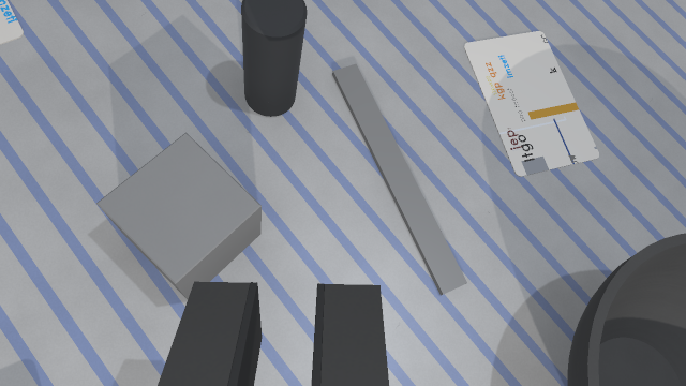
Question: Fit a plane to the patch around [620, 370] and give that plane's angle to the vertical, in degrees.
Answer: 90

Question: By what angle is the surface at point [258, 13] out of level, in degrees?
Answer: 0

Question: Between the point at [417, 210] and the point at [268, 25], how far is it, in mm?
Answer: 115

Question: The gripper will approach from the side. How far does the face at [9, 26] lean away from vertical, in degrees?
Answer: 90

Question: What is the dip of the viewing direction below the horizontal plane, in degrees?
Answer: 68

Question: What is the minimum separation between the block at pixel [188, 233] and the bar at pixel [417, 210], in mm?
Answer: 69

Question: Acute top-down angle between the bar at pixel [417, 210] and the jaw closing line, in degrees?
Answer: 65

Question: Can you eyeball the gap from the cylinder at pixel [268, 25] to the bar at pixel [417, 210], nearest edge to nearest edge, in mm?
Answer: 23

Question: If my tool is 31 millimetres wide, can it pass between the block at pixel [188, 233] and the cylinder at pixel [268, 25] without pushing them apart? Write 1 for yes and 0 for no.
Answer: 1

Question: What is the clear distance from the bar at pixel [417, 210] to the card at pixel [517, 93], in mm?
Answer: 56

